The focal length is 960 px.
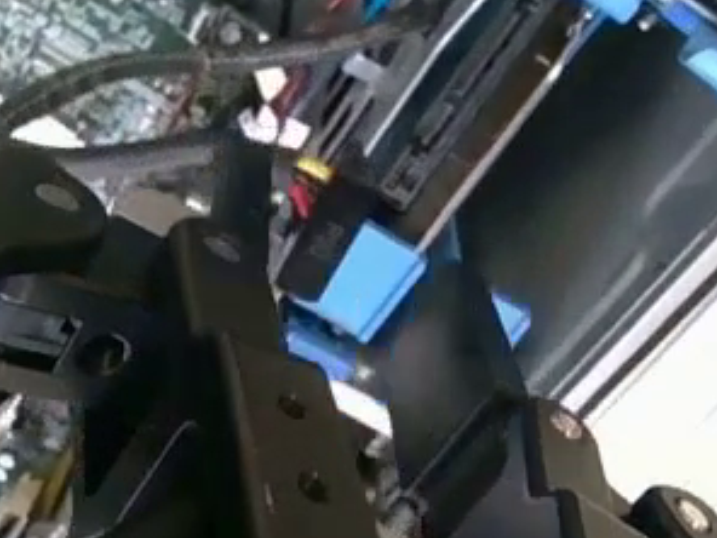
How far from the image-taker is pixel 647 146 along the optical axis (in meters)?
0.251

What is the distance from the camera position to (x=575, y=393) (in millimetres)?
225

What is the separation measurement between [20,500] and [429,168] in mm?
296

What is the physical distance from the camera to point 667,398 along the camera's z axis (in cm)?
42.1

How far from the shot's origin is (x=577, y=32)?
0.201 metres

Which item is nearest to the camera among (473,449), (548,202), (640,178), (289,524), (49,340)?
(289,524)

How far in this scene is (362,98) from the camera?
0.243m

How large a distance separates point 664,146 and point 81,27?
0.204m

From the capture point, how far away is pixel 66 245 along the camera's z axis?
0.338 ft

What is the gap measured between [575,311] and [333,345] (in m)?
0.062

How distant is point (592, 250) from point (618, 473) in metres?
0.224

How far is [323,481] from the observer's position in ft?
0.277

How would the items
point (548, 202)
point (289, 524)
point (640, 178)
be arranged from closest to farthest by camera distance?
point (289, 524)
point (640, 178)
point (548, 202)

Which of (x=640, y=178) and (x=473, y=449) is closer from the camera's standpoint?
(x=473, y=449)

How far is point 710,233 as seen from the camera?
20.7cm

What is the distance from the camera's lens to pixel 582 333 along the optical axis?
0.769 feet

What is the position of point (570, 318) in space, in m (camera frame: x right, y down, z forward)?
(0.053, 0.012, 0.242)

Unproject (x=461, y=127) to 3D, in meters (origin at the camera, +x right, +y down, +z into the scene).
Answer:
(0.022, -0.031, 0.210)

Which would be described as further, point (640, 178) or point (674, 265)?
point (640, 178)

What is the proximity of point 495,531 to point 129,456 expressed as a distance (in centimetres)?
4.4

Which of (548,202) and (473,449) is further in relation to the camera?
(548,202)

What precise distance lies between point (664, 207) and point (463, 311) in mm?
104

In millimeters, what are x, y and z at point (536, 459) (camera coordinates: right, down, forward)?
(21, 22, 113)
